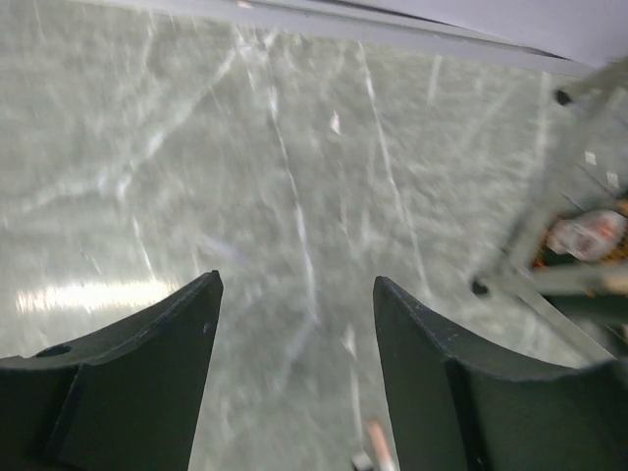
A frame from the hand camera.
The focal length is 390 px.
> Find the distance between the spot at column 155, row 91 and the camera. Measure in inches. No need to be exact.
Approximately 12 inches.
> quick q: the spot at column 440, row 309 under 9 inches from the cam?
nope
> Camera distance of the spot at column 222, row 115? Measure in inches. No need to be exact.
13 inches from the camera.
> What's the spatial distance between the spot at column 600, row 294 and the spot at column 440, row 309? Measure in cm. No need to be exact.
About 12 centimeters apart.
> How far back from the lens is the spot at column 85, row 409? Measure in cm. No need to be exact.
It's roughly 6 centimeters from the lens.
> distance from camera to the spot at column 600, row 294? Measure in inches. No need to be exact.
It's roughly 11 inches from the lens.
